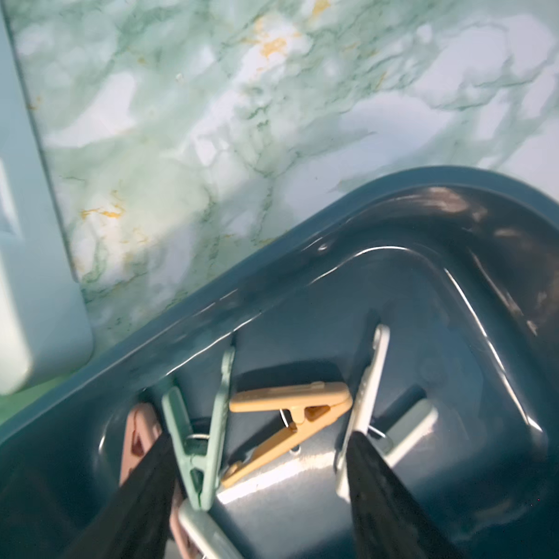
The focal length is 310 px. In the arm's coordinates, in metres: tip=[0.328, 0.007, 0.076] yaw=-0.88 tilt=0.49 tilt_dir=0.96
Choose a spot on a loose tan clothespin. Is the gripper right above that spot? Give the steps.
Loose tan clothespin: pixel (312, 417)
Where the gripper would land: (269, 385)
Offset right in the image ≈ 0.021 m
Offset up in the image ≈ -0.012 m
Image right, in the arm's axes = (cos(yaw), sin(yaw)) = (cos(-0.88), sin(-0.88)) = (0.637, -0.771)
Image up, in the arm's axes = (-sin(yaw), cos(yaw)) = (0.771, 0.637)
Move = offset right * image right + offset up * image up = 0.021 * (0.637, -0.771) + (-0.012) * (0.771, 0.637) = (0.004, -0.024) m
New position = tip + move = (0.328, 0.007) + (0.004, -0.024) = (0.332, -0.017) m
Distance to move = sqrt(0.004^2 + (-0.024)^2) = 0.024 m
Lined up (within 0.02 m)? 0.024 >= 0.02, so no
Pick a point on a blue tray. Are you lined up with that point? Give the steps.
Blue tray: pixel (513, 232)
Where the gripper would land: (269, 385)
Offset right in the image ≈ 0.083 m
Offset up in the image ≈ 0.064 m
Image right, in the arm's axes = (cos(yaw), sin(yaw)) = (cos(-0.88), sin(-0.88)) = (0.637, -0.771)
Image up, in the arm's axes = (-sin(yaw), cos(yaw)) = (0.771, 0.637)
Move = offset right * image right + offset up * image up = 0.083 * (0.637, -0.771) + 0.064 * (0.771, 0.637) = (0.102, -0.023) m
New position = tip + move = (0.328, 0.007) + (0.102, -0.023) = (0.430, -0.016) m
Distance to move = sqrt(0.102^2 + (-0.023)^2) = 0.105 m
Lined up (within 0.02 m)? 0.105 >= 0.02, so no
